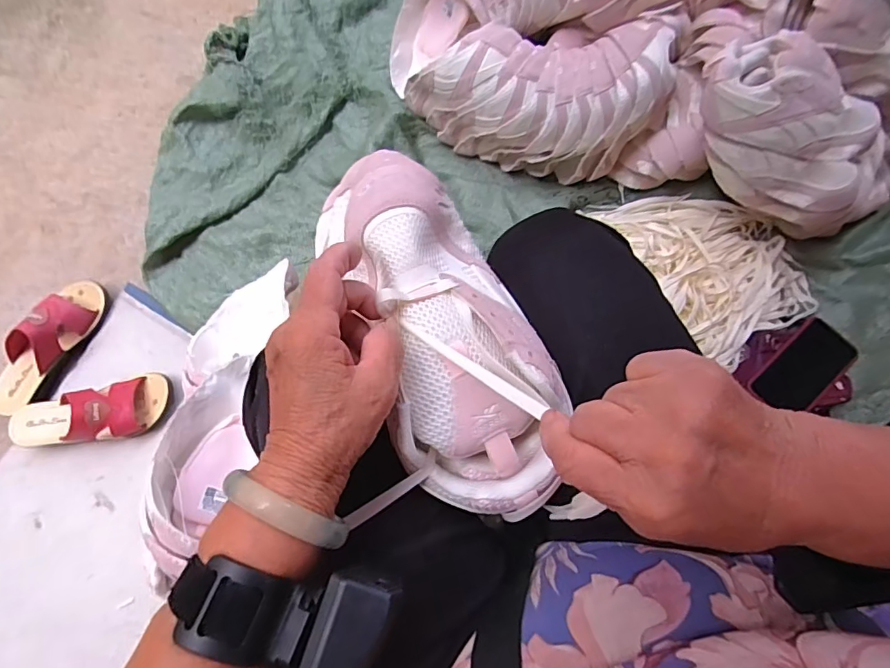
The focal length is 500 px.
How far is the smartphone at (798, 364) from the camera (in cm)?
73.1
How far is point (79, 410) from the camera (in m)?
0.703
